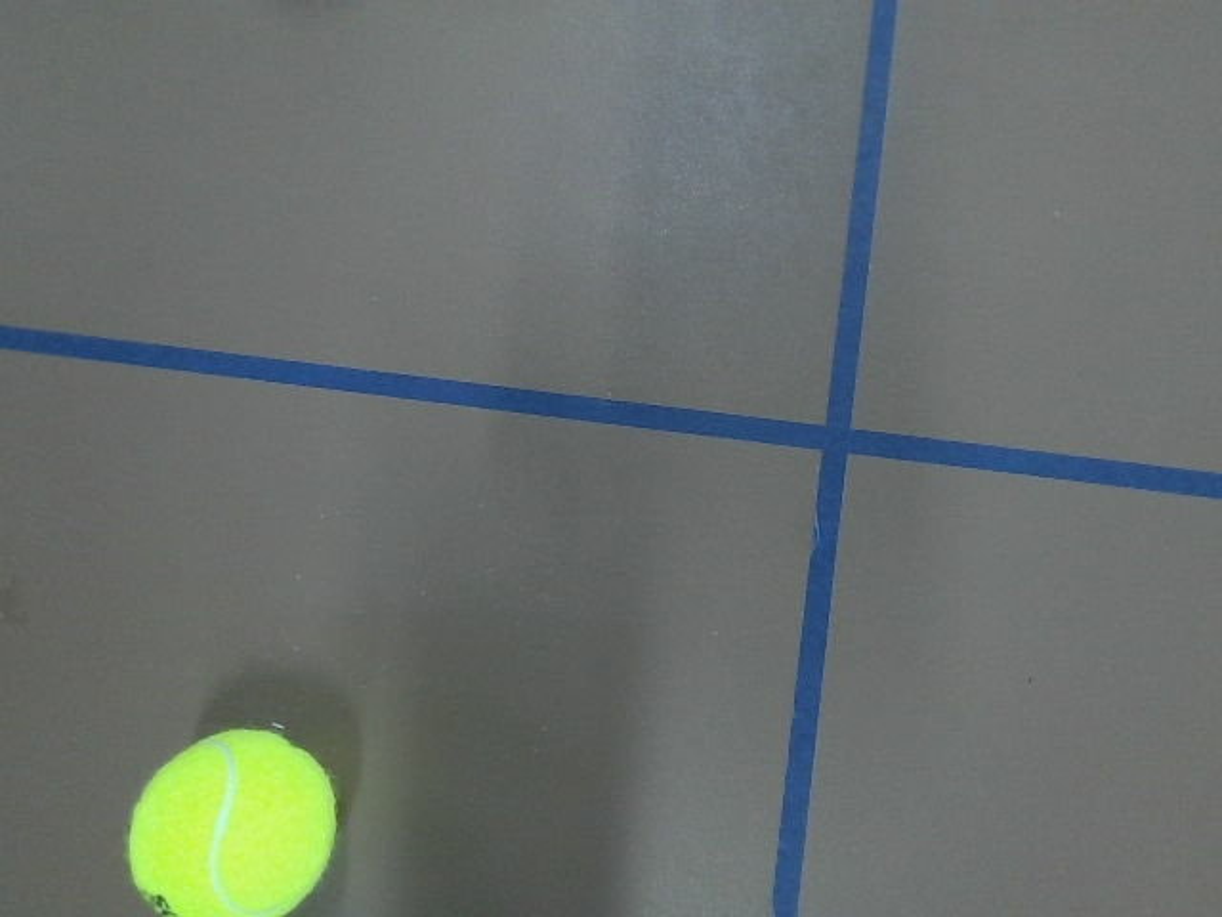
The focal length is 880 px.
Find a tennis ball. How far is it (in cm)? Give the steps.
Pixel: (231, 839)
Edge pixels: (132, 823), (335, 823)
Size in the image = 335 - 132 = 203 px
Real size ≈ 6.7 cm
Depth = focal length · real size / size in the image = 880 · 6.7 / 203 = 29.0 cm
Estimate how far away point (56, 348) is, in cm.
37.8
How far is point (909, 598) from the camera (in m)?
0.35
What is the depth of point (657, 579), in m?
0.35
